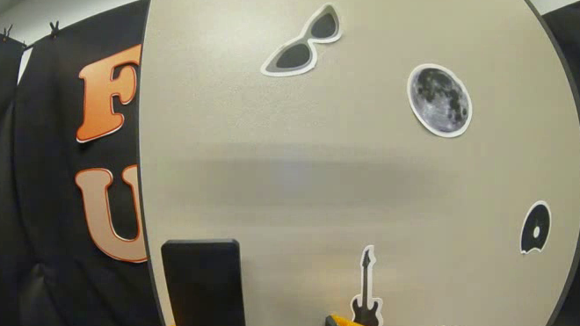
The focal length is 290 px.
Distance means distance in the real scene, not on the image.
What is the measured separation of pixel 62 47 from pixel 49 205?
2.271 ft

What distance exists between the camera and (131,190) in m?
0.69

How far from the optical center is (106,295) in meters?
0.69

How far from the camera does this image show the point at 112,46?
749 millimetres

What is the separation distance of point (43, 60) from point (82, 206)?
0.71m

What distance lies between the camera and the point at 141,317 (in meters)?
0.69

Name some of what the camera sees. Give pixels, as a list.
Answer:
- shoe cabinet door (379, 174)

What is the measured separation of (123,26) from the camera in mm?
759

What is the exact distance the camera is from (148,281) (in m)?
0.68

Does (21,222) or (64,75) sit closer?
(21,222)

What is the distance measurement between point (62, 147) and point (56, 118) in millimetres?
129

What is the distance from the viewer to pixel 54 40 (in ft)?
2.49

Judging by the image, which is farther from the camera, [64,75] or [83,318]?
[64,75]

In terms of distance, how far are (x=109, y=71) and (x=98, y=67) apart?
0.06 m

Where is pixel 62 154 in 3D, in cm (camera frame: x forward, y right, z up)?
(71.6, -71.9, 6.4)

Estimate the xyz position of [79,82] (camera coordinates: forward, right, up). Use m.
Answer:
(0.736, -0.677, 0.343)

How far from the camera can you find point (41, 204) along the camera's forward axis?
2.237 feet
